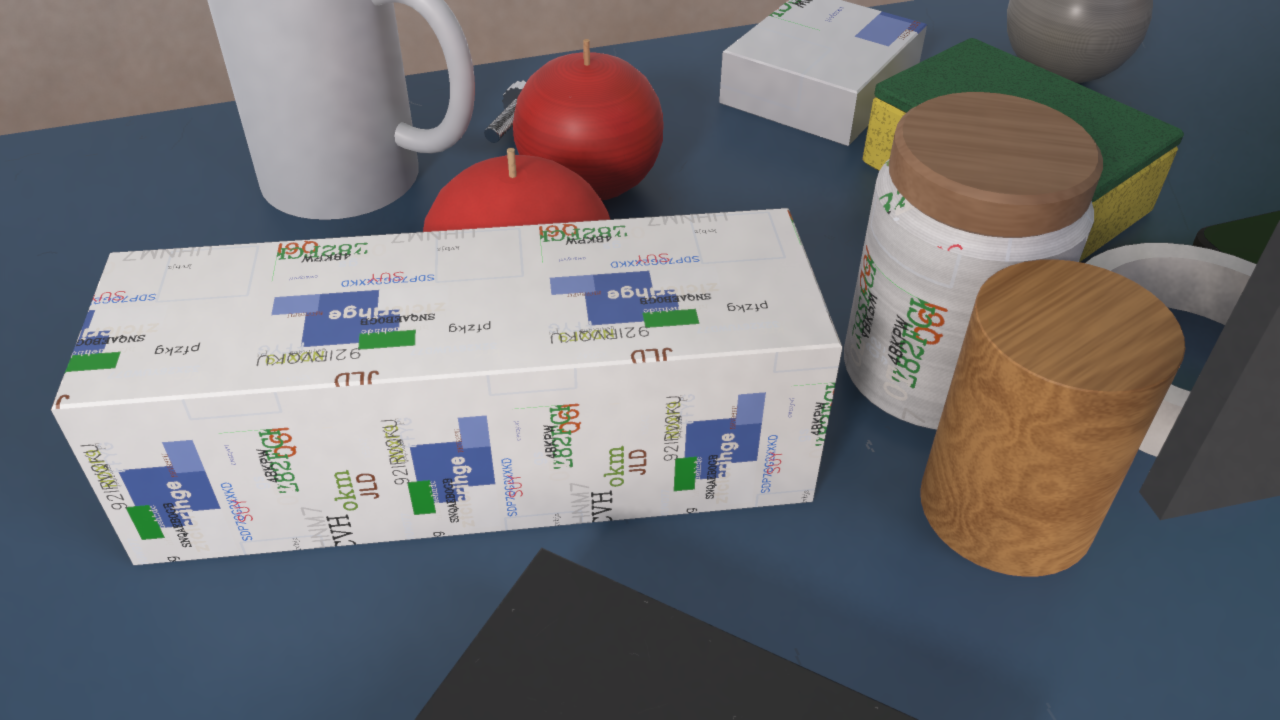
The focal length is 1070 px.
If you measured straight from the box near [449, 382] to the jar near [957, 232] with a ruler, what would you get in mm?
153
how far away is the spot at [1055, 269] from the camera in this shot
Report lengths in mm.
306
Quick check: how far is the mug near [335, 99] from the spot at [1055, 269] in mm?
273
